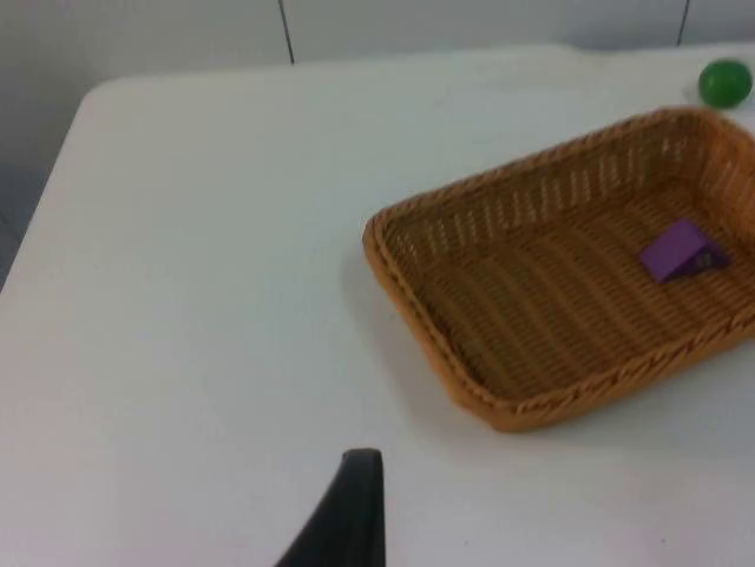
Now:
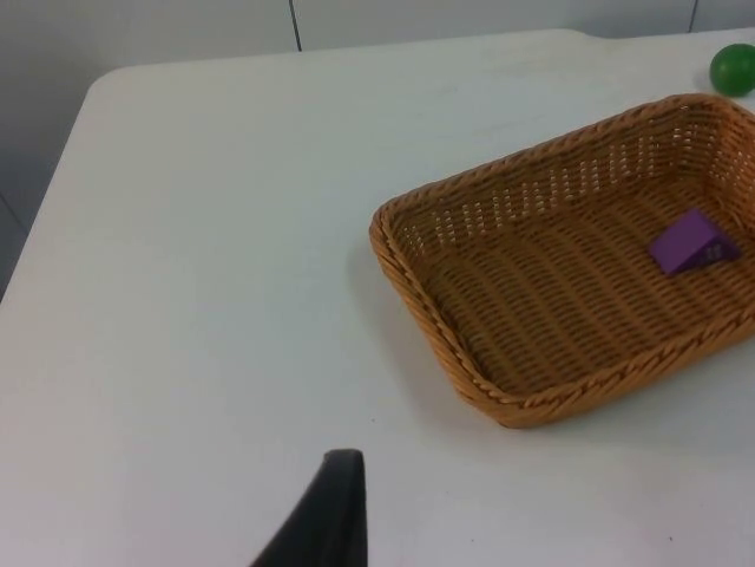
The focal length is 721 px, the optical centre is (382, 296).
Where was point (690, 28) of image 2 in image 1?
[678, 42]
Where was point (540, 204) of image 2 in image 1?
[532, 214]
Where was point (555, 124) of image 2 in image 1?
[546, 135]
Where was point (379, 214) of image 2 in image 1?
[371, 223]
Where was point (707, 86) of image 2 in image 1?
[696, 99]
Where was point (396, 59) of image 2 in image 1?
[390, 71]
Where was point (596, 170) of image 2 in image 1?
[587, 180]
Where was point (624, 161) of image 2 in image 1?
[614, 171]
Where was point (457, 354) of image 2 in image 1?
[450, 361]
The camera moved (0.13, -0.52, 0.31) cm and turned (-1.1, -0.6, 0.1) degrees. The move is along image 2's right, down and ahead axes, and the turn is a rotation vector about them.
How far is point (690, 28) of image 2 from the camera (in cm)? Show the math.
In image 1: (678, 42)
Lens distortion: small
Without the rotation = (678, 42) rotated by (1.1, 0.6, -0.1) degrees = (689, 25)
Parallax in y = 25 - 28 = -3 px, too small to triangulate
Estimated depth ≈ 76.7 cm
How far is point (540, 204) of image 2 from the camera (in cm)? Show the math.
In image 1: (532, 214)
Lens distortion: small
Without the rotation = (532, 214) rotated by (1.1, 0.6, -0.1) degrees = (540, 199)
Parallax in y = 199 - 204 = -5 px, too small to triangulate
Estimated depth ≈ 55.3 cm
